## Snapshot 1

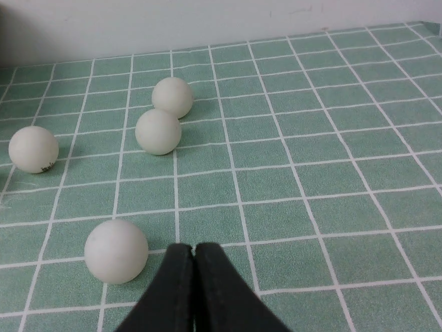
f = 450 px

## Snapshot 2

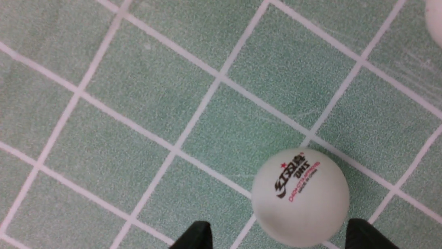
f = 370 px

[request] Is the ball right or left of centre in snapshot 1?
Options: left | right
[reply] left
